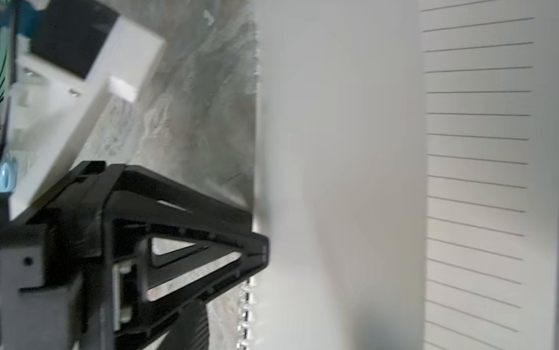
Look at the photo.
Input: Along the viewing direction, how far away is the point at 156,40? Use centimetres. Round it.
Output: Close to 14 cm.
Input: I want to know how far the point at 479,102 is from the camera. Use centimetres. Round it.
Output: Close to 13 cm.
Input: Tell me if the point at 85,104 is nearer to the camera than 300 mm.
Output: Yes.
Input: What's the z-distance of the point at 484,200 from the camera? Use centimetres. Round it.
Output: Its depth is about 14 cm.
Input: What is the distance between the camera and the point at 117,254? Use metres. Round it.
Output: Depth: 0.15 m.
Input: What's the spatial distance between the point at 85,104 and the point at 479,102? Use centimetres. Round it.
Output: It comes to 16 cm.
